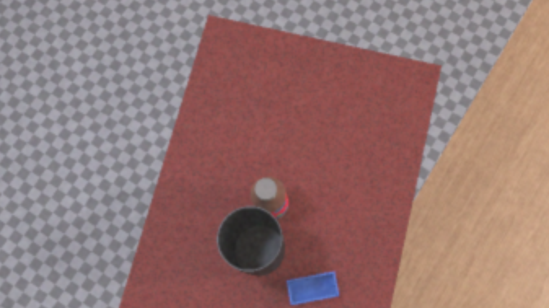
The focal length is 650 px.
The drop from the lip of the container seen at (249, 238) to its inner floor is 13.1 centimeters.
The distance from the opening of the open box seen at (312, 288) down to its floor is 1.7 centimeters.
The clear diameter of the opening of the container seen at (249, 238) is 8.5 centimeters.
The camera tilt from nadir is 16 deg.
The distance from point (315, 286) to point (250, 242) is 12.2 centimeters.
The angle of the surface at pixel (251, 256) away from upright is 90 deg.
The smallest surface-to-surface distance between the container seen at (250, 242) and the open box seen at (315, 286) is 2.4 centimeters.
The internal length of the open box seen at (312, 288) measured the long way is 6.8 centimeters.
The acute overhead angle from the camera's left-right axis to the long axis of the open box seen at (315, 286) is 10 deg.
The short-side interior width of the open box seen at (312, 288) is 3.1 centimeters.
